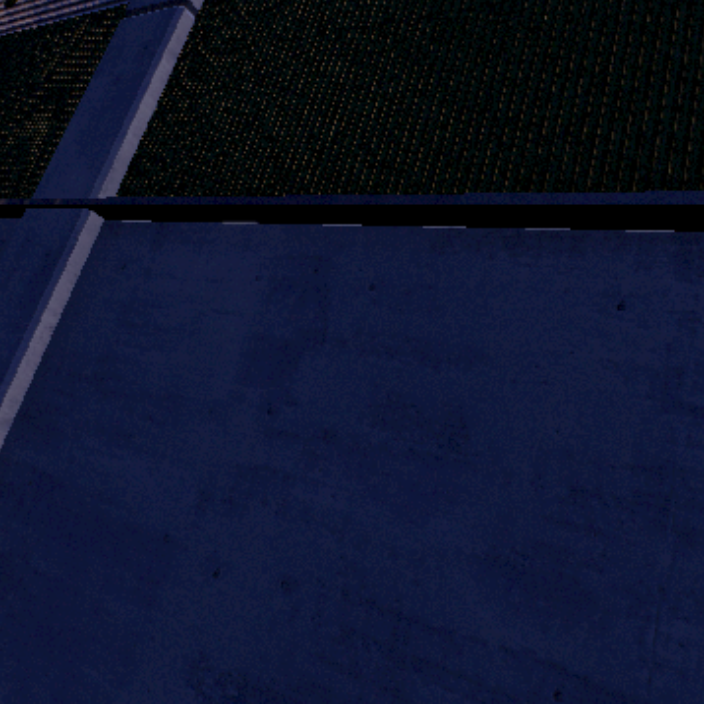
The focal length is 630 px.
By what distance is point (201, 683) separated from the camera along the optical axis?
3717mm

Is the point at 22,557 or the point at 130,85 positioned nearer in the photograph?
the point at 22,557

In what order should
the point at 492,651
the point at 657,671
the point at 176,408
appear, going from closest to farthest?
the point at 657,671
the point at 492,651
the point at 176,408

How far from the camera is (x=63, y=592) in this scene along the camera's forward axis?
4.39m

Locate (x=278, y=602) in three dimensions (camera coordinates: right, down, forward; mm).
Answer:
(-430, 1422, 3688)

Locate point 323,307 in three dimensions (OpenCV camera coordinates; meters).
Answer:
(-0.20, -0.31, 4.30)

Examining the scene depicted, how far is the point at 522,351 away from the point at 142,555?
109 inches

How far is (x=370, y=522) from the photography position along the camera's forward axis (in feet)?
11.9

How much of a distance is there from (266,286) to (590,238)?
2.22 m

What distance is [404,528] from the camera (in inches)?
139

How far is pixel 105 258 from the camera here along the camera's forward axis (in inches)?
219

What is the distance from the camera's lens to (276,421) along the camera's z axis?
13.6ft

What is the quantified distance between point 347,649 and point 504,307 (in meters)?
2.07

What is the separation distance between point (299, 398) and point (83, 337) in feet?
7.63

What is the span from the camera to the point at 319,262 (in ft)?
14.6

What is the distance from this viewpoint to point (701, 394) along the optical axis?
314 centimetres

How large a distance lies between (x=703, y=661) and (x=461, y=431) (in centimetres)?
144

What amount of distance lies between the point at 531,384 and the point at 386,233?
4.84 ft

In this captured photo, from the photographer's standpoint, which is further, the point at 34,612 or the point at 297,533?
the point at 34,612

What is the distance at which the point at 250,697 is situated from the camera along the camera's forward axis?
3.56 m

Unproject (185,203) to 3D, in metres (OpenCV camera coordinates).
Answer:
(-1.34, -1.20, 4.94)

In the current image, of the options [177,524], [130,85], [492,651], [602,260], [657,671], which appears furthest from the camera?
[130,85]

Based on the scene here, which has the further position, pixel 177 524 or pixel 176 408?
pixel 176 408
